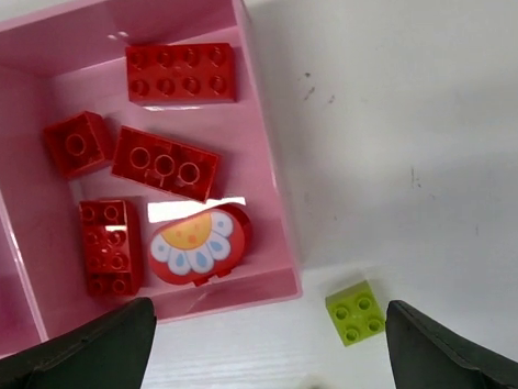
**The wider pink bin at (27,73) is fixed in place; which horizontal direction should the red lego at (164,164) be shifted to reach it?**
Left.

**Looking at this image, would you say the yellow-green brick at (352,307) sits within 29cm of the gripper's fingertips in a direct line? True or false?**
True.

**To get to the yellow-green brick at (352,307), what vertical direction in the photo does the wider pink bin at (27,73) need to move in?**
Down.

